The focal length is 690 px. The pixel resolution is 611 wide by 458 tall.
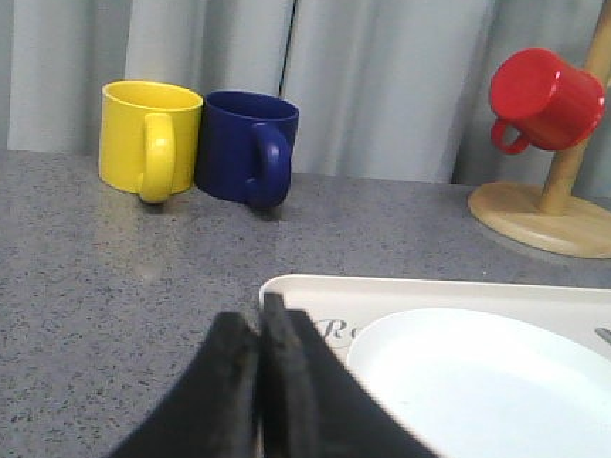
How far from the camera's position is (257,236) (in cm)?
56.8

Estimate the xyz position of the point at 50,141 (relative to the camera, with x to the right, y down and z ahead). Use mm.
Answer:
(-247, -85, 657)

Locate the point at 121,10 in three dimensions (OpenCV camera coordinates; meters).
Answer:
(-0.174, -0.207, 0.642)

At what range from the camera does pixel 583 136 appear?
608 millimetres

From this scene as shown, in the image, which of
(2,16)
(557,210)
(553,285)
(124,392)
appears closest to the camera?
(124,392)

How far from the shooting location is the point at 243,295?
47.9cm

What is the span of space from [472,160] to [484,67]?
105mm

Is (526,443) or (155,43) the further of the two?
(155,43)

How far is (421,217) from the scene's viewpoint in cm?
66.2

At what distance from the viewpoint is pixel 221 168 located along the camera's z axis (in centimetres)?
61.5

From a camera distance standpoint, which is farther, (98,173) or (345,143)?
(345,143)

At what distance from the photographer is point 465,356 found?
1.492 feet

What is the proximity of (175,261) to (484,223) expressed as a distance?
12.34 inches

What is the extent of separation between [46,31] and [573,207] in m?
0.540

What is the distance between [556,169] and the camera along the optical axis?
2.224ft

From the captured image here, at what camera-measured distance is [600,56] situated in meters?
0.626

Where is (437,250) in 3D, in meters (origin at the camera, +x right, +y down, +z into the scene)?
(0.111, 0.018, 0.601)

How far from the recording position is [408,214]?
0.665 meters

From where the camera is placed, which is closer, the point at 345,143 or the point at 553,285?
the point at 553,285

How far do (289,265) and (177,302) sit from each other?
106mm

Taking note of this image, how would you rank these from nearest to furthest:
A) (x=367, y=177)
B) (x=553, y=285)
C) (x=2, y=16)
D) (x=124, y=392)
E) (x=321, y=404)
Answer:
(x=321, y=404) → (x=124, y=392) → (x=553, y=285) → (x=2, y=16) → (x=367, y=177)

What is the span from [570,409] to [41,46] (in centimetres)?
51.5

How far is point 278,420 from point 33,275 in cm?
39.4
